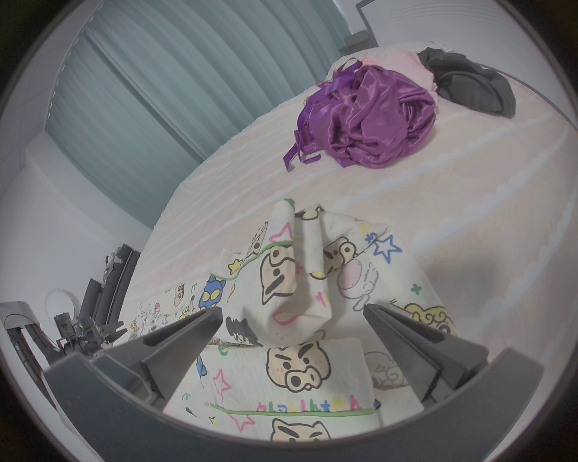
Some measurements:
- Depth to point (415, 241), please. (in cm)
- I'd say 10.9 centimeters.
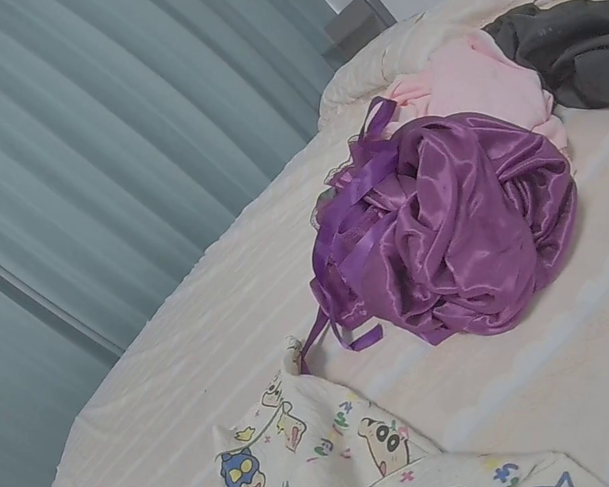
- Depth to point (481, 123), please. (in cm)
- I'd say 26.1 centimeters.
